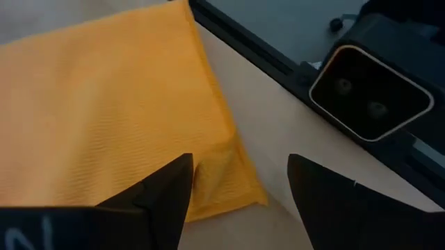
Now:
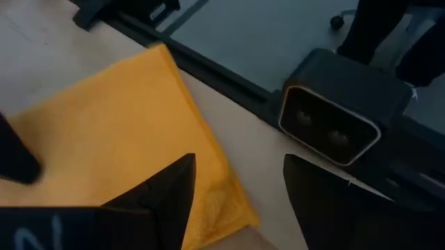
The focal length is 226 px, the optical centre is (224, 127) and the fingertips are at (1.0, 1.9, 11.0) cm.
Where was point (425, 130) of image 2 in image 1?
out of view
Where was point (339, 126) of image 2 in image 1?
[383, 97]
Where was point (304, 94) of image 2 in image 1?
[355, 57]
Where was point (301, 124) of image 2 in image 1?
[337, 92]
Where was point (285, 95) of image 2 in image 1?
[331, 57]
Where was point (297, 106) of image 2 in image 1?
[341, 72]
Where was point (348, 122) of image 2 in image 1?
[397, 92]
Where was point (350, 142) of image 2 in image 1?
[388, 114]
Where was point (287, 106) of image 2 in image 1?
[327, 72]
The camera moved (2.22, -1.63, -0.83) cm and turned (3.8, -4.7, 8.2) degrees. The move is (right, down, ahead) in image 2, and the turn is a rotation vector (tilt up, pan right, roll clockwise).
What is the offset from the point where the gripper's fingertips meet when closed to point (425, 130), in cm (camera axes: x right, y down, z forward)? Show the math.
Match in image 1: out of view, so can't triangulate
Depth by eye ≈ 9.0 cm
Right of the camera = (x - centre x) * depth / focal length = (425 - 224) * 9.0 / 226 = 8.0 cm
Down from the camera = (y - centre y) * depth / focal length = (130 - 127) * 9.0 / 226 = 0.1 cm
Offset = (right, down, depth) - fingertips = (8.0, 0.1, 9.0) - (1.0, 1.9, 11.0) = (7.0, -1.8, -2.0) cm
Between the fingers? no
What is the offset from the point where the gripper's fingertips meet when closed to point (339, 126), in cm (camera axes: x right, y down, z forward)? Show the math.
Match in image 1: (383, 97)
Lens distortion: small
Corrected for the turn = (383, 97) rotated by (-3.8, 4.7, -8.2) degrees = (405, 86)
Shift in x = 405 - 339 = 66 px
Pixels from centre = 405 - 224 = 181 px
Depth = (focal length * move right - pixels from centre * move ahead) / shift = (226 * 2.22 - 181 * (-0.83)) / 66 = (501.72 - (-150.23)) / 66 = 651.95 / 66 = 9.9 cm
Right of the camera = (x - centre x) * depth / focal length = (339 - 224) * 9.9 / 226 = 5.0 cm
Down from the camera = (y - centre y) * depth / focal length = (126 - 127) * 9.9 / 226 = 0.0 cm
Offset = (right, down, depth) - fingertips = (5.0, 0.0, 9.9) - (1.0, 1.9, 11.0) = (4.0, -1.9, -1.1) cm
Between the fingers? no
